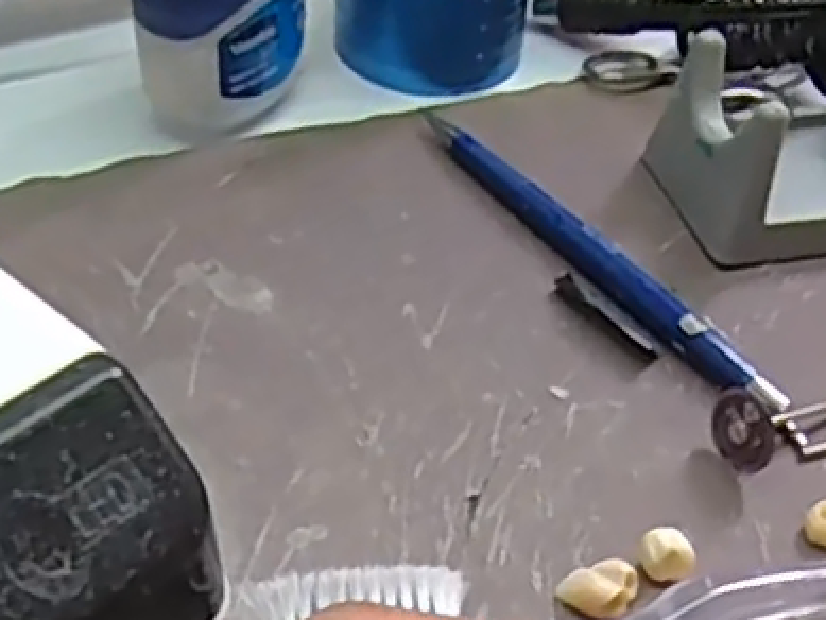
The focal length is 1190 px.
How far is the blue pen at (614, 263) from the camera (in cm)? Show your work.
Edges: (431, 124), (782, 412)
Physical size parallel to the image plane ~ 11.5 cm
Size in pixels = sqrt((782 - 431)**2 + (412 - 124)**2) = 454 px
Distance = focal length * physical size / size in pixels = 1190 * 11.5 / 454 = 30.1 cm
